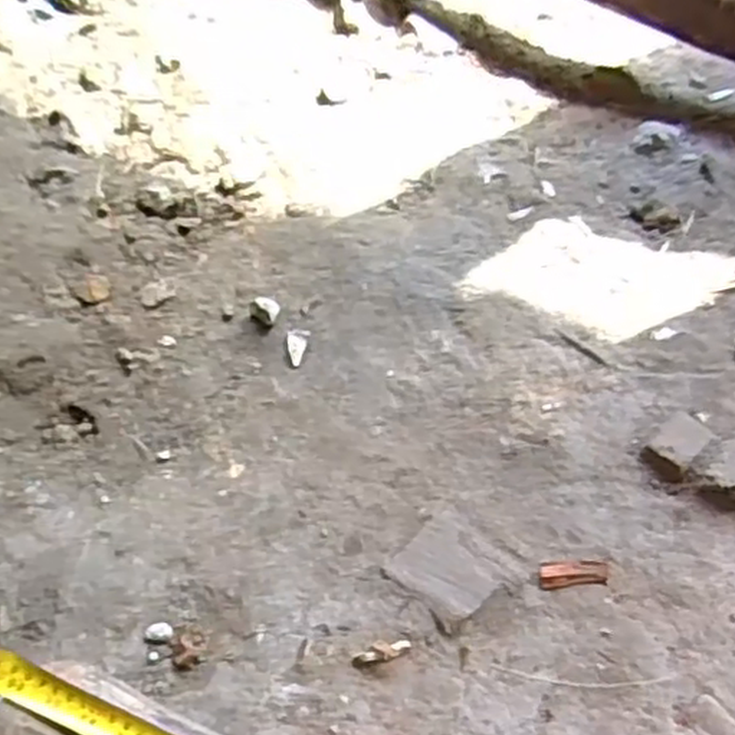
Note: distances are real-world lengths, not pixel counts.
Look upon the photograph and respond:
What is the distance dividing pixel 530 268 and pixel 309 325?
21.5cm

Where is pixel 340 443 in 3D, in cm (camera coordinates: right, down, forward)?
(-2.0, 7.1, 71.7)

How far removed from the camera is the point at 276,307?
0.811m

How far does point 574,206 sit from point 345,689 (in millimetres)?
554

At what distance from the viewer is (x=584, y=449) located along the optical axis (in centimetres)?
67.1

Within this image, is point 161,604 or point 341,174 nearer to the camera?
point 161,604

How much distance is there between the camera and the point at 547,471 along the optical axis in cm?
66.1

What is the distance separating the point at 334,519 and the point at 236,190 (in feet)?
1.300

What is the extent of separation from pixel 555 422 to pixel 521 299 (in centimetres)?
14.2

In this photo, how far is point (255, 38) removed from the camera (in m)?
1.130

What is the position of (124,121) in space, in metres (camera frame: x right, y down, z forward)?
(-0.239, -0.235, 1.001)

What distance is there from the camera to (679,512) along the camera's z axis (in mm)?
633

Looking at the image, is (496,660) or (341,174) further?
(341,174)

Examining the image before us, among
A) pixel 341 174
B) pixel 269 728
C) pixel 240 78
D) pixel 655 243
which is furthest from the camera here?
pixel 240 78

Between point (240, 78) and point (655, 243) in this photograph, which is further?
point (240, 78)

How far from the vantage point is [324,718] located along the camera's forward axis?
54.9 cm

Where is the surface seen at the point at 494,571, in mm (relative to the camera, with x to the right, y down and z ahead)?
(98, 159, 607)

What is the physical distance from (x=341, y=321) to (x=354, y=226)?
0.116 metres

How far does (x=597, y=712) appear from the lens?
523mm

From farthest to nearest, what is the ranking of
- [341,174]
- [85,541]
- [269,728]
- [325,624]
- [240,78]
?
[240,78] → [341,174] → [85,541] → [325,624] → [269,728]

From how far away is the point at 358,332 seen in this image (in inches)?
30.81

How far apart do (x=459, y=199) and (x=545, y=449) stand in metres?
0.316

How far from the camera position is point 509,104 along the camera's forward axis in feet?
3.341
